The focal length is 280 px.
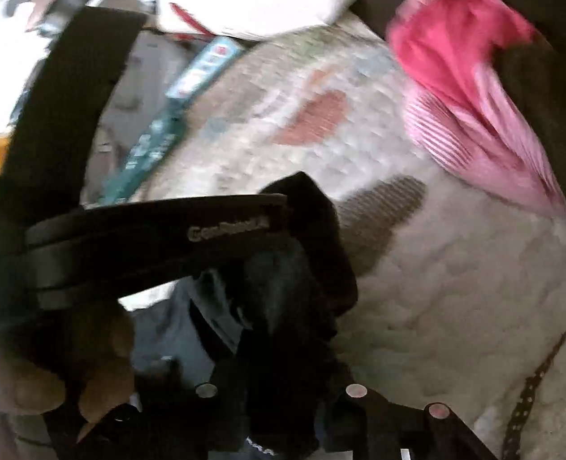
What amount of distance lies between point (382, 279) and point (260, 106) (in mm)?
377

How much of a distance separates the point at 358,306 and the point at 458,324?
0.060 m

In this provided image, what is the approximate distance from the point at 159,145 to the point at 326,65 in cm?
36.2

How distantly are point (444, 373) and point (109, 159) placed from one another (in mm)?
1061

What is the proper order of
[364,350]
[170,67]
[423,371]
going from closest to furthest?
1. [423,371]
2. [364,350]
3. [170,67]

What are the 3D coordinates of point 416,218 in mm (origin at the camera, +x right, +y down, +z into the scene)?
(82, -9, 156)

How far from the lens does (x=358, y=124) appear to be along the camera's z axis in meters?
0.236

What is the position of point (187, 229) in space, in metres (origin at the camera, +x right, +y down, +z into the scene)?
(-0.022, 0.000, 0.061)

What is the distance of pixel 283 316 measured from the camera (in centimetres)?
11.0

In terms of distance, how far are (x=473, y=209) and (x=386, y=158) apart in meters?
0.084

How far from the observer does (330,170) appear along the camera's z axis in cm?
23.3

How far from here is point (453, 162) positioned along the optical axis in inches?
5.88

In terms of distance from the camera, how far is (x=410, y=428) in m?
0.060

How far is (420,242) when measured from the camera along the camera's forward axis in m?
0.145

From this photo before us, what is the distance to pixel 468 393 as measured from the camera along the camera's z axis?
0.278 ft

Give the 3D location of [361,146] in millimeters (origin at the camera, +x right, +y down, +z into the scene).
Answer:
(66, -72, 221)

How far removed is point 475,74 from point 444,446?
19.5 centimetres

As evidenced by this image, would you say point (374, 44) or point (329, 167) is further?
point (374, 44)

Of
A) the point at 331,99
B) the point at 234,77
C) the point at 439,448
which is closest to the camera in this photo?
the point at 439,448

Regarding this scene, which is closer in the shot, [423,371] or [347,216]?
[423,371]

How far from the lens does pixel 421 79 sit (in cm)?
17.7

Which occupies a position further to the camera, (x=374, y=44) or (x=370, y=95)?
(x=374, y=44)

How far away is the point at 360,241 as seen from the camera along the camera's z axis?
0.175 m
